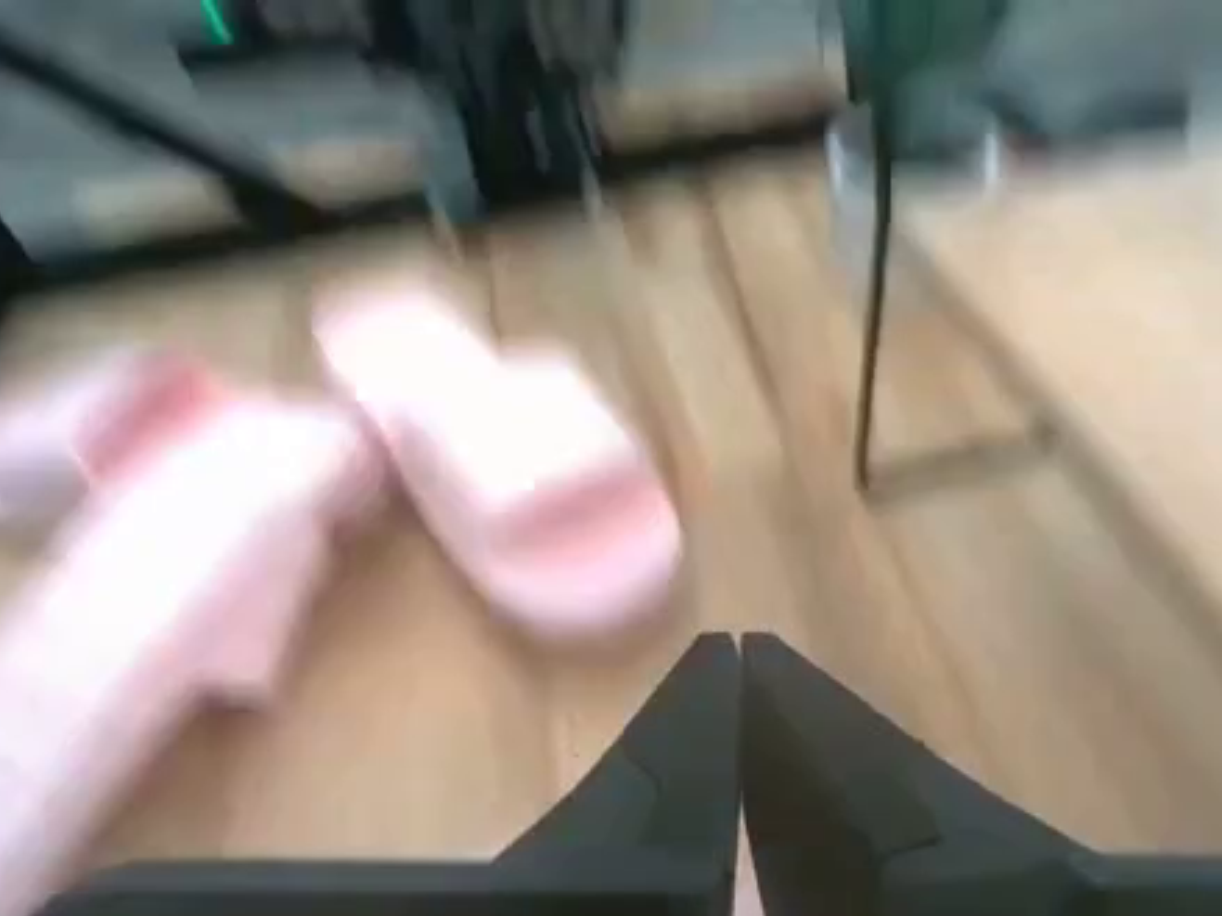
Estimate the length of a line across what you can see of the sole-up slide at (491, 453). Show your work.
Real size ~ 9.4 cm
Edge pixels: (415, 507), (590, 384)
Size in the image = sqrt((590 - 415)**2 + (507 - 384)**2) = 214 px
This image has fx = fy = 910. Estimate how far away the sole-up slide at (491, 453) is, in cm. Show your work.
Depth = focal length * real size / size in the image = 910 * 9.4 / 214 = 40.0 cm
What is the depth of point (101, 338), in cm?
60.5
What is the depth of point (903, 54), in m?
0.43
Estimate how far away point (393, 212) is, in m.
0.66
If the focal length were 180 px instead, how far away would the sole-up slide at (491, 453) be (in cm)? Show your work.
Depth = focal length * real size / size in the image = 180 * 9.4 / 214 = 7.9 cm
